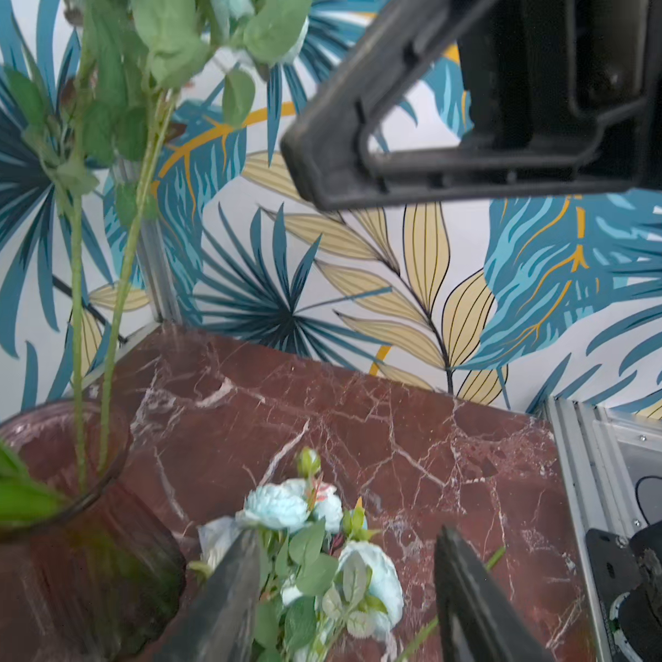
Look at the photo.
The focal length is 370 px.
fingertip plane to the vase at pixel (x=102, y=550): 111 mm
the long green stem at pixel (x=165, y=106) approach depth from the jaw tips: 212 mm
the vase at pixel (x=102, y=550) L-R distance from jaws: left by 178 mm
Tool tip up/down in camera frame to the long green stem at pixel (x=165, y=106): up
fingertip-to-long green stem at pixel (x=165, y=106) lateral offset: left by 117 mm
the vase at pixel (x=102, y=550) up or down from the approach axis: down
